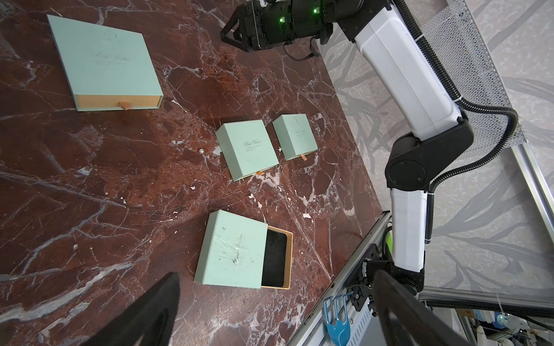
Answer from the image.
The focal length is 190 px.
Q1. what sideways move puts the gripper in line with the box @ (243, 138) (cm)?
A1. left by 5.8 cm

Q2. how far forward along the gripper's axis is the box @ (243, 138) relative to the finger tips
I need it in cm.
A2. 27.2 cm

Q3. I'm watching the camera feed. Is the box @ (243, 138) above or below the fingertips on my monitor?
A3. above

